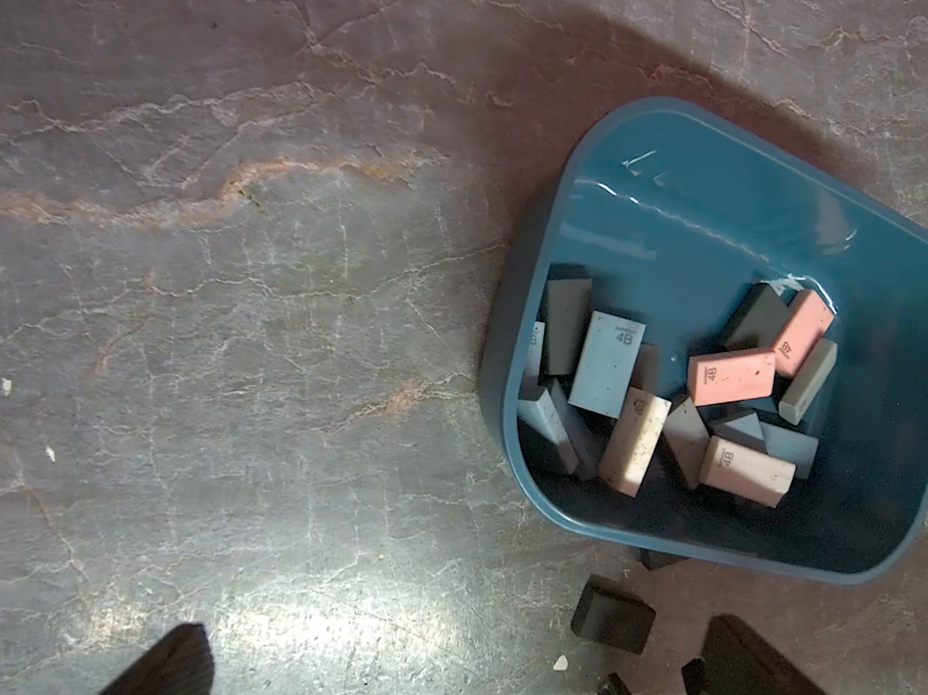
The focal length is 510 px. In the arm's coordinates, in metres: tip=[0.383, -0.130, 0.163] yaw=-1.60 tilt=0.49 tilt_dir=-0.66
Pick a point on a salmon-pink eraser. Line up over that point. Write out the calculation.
Salmon-pink eraser: pixel (730, 375)
Spot straight below the gripper: (362, 448)
Error right in the picture: about 0.196 m
Error up in the picture: about 0.027 m
Picture right, in the arm's axes = (cos(yaw), sin(yaw)) = (cos(-1.60), sin(-1.60)) = (-0.029, -1.000)
Picture up, in the arm's axes = (-sin(yaw), cos(yaw)) = (1.000, -0.029)
Move = error right * picture right + error up * picture up = 0.196 * (-0.029, -1.000) + 0.027 * (1.000, -0.029) = (0.021, -0.197) m
Target = tip + move = (0.383, -0.130) + (0.021, -0.197) = (0.404, -0.327) m
Length of the move = sqrt(0.021^2 + (-0.197)^2) = 0.198 m
Already lined up (within 0.02 m)? 0.198 >= 0.02, so no
